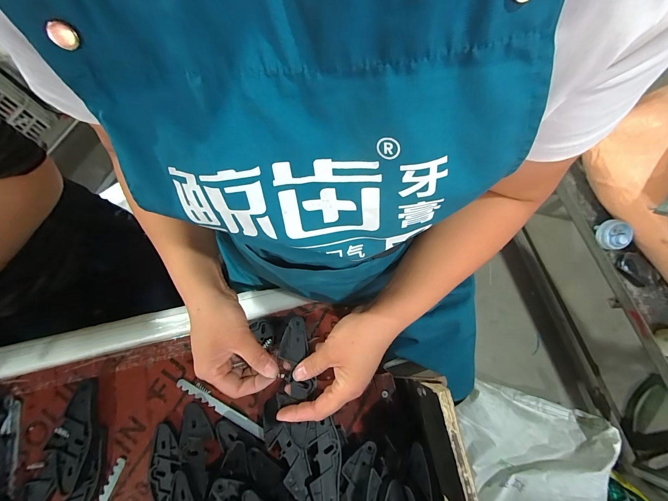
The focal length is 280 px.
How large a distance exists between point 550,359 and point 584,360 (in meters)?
0.13

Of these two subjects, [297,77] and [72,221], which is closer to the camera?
[297,77]

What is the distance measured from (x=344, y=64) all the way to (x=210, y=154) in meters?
0.09

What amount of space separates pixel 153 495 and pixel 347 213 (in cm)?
43.8

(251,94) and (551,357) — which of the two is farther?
(551,357)

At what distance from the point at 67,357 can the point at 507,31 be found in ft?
1.95

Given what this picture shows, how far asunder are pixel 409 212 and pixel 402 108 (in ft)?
0.22

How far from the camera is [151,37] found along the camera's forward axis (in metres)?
0.14

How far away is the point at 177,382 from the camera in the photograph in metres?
0.40

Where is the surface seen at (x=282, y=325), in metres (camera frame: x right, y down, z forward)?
(-0.074, 0.109, 0.414)

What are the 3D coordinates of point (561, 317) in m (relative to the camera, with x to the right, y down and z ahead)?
(0.832, 0.244, 1.039)

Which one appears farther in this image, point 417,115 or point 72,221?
point 72,221

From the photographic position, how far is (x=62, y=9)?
0.442 ft

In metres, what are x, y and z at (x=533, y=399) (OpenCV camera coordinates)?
(0.704, 0.523, 1.001)

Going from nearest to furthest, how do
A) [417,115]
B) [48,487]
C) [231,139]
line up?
[417,115] → [231,139] → [48,487]

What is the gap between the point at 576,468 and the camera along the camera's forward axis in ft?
2.90

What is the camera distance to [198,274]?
0.30 m

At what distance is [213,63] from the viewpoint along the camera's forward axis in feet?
0.47

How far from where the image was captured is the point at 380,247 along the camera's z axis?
22.4 cm

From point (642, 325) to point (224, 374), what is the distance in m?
1.04

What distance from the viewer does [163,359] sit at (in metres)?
0.41

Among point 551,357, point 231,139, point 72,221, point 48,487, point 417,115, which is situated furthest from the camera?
point 551,357

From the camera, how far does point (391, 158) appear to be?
6.42 inches
